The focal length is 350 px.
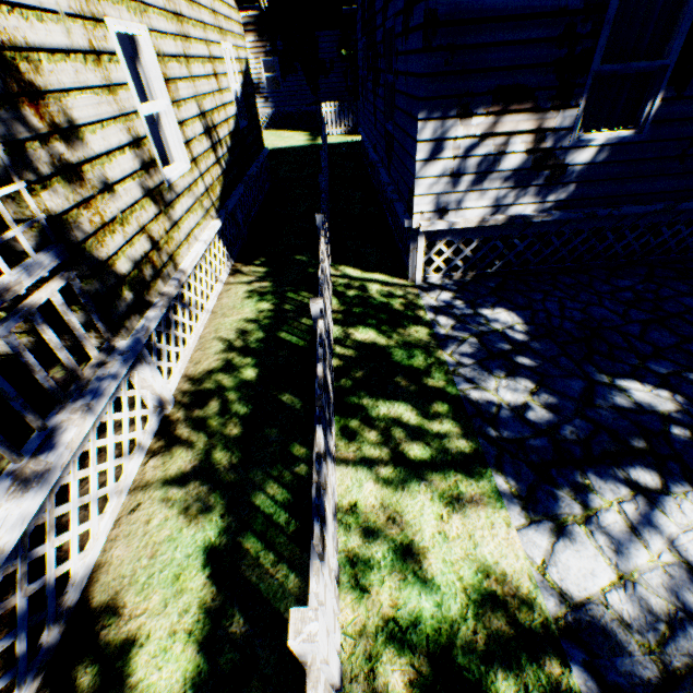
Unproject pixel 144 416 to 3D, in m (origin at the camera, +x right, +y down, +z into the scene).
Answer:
(-2.37, 0.82, 4.11)

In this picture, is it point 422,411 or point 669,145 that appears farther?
point 669,145

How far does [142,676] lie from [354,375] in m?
3.11

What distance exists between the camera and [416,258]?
19.0ft

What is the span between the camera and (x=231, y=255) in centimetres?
726

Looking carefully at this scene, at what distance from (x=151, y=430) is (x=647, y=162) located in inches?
293

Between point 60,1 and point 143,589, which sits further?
point 60,1

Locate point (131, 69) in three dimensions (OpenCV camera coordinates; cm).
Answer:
(-604, -780, 983)

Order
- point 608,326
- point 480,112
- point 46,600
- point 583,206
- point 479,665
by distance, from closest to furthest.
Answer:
point 479,665 < point 46,600 < point 480,112 < point 608,326 < point 583,206

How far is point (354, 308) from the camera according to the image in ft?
18.4

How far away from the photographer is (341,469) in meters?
3.40

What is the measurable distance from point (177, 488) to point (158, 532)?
401 millimetres

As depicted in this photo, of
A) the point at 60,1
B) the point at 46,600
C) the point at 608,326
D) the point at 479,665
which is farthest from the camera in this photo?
the point at 608,326

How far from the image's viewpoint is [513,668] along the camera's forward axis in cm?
223

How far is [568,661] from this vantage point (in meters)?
2.23

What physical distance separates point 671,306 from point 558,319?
1698 millimetres

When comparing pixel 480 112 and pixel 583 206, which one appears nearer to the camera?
pixel 480 112

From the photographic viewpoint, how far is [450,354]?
4.58 meters

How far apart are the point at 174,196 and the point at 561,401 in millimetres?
5422

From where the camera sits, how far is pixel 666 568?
258 cm

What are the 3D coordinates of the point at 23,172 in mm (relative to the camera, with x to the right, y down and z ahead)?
(-2291, -1232, 2482)

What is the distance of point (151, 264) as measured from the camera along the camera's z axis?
3.98 metres

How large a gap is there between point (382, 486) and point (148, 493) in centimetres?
222
